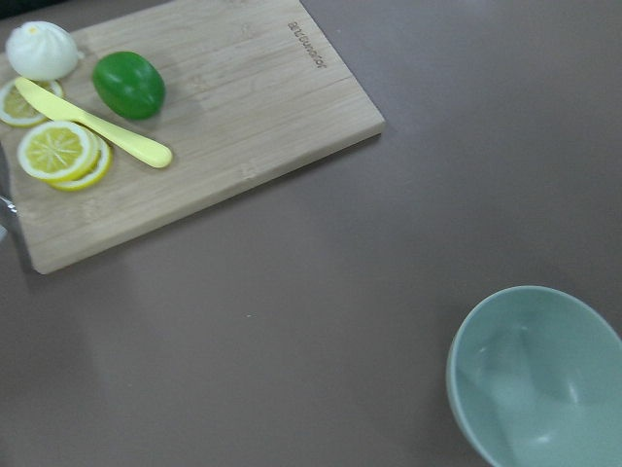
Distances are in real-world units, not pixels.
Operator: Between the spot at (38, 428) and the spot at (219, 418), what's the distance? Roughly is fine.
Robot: approx. 0.13m
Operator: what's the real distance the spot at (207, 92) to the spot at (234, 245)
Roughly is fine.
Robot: approx. 0.16m
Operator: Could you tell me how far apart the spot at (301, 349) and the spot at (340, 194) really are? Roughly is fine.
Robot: approx. 0.15m
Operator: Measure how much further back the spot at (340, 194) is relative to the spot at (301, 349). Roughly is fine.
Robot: approx. 0.06m
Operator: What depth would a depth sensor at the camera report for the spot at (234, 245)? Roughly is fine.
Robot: approx. 0.39m
